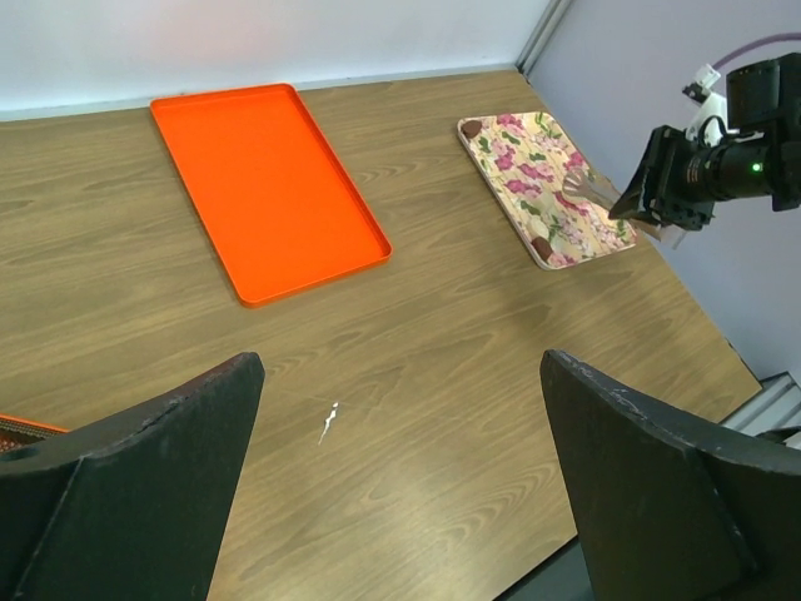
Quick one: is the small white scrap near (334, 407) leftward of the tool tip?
yep
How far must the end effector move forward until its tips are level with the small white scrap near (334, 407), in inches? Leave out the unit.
6.5
